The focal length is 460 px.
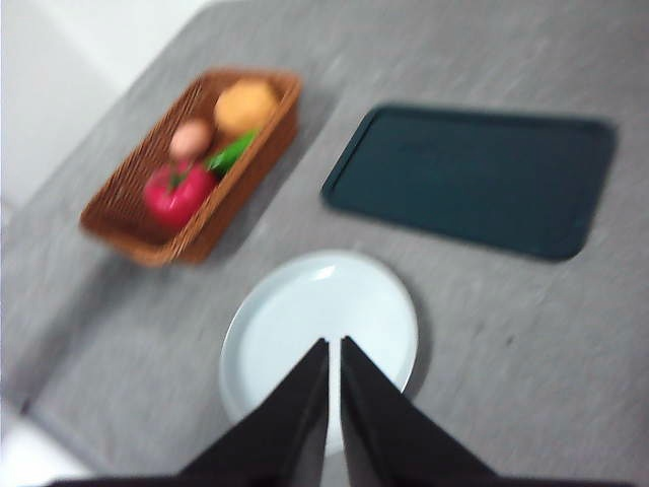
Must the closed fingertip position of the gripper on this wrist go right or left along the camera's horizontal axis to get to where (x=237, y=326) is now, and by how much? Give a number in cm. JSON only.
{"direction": "left", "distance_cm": 9.4}

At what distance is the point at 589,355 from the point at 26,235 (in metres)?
0.759

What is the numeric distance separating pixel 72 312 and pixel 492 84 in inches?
22.42

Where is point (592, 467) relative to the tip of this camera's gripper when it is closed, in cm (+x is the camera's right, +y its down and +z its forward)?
(17.0, 11.8, 17.7)

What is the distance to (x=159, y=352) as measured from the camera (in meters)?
0.485

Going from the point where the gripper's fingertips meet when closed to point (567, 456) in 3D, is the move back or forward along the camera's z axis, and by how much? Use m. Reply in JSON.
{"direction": "forward", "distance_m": 0.186}

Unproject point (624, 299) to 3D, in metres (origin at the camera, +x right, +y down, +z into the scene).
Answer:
(0.221, 0.044, 0.348)

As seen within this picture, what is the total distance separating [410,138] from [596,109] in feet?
0.601

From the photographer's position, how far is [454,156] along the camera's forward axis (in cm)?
47.6

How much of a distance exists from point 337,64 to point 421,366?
45.2 centimetres

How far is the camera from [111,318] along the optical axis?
1.772 feet

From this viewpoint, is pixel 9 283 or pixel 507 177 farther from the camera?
pixel 9 283

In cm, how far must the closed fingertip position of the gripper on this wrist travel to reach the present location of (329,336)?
30.1

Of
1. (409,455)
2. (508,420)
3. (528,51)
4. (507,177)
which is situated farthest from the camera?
(528,51)

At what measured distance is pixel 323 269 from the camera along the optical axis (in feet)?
1.492

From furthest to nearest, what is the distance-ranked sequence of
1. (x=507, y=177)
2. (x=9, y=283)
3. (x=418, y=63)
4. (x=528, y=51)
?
(x=9, y=283)
(x=418, y=63)
(x=528, y=51)
(x=507, y=177)

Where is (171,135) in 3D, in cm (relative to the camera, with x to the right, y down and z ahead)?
(-21.7, -14.4, 61.9)

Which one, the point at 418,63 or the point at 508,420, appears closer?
the point at 508,420

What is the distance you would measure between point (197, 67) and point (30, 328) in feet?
1.608

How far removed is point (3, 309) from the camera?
2.049 feet

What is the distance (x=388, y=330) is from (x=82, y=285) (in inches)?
16.45

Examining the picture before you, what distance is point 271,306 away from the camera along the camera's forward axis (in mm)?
458

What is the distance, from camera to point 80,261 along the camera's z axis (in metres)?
0.619

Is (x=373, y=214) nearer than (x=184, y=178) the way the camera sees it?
Yes

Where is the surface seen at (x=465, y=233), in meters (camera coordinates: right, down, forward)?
(0.123, -0.008, 0.421)

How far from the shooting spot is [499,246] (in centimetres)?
40.2

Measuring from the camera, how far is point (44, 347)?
21.83 inches
